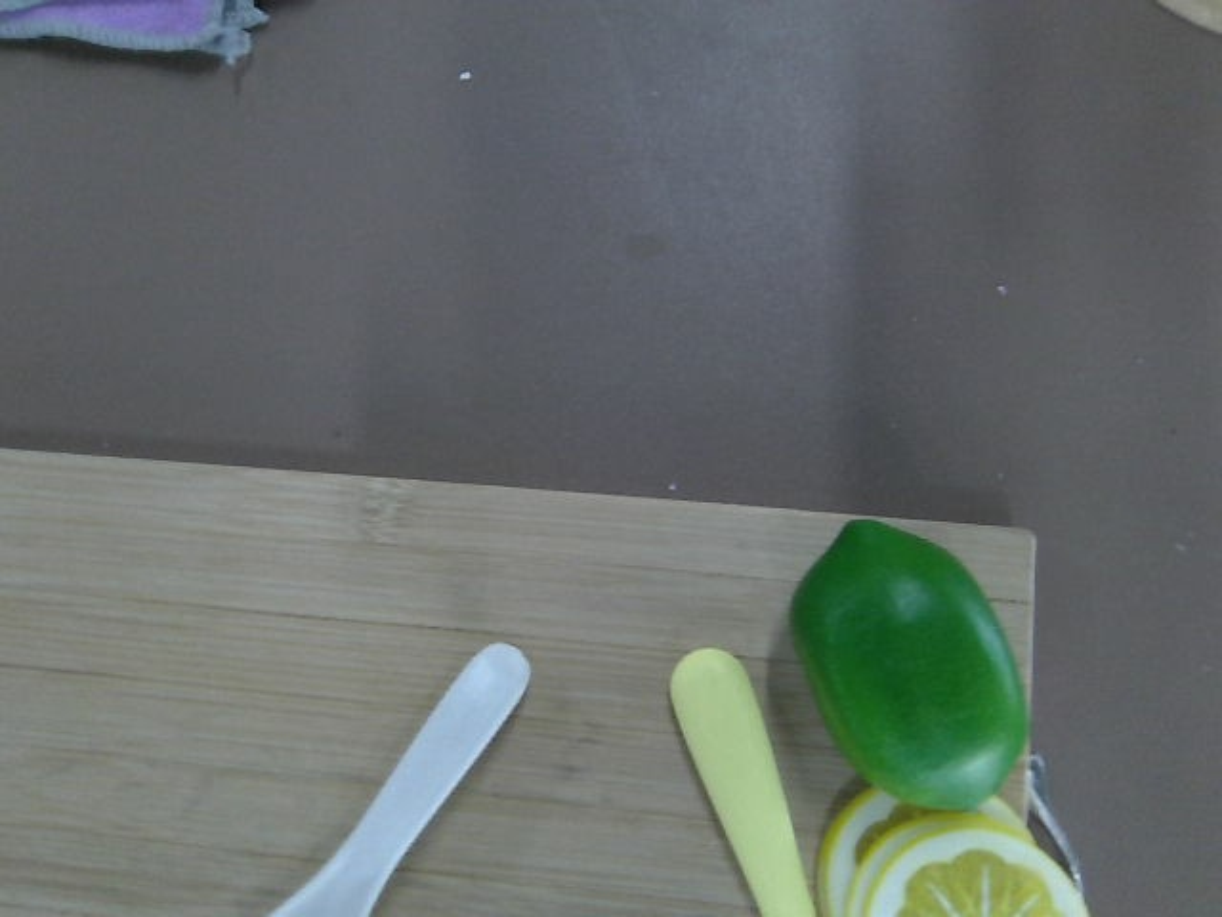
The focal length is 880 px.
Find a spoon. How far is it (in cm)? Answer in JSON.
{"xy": [715, 705], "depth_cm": 23.9}
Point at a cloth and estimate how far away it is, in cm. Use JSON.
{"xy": [197, 29], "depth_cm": 28.5}
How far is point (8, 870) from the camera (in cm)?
25.3
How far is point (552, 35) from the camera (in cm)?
28.7
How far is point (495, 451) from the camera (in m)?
0.27
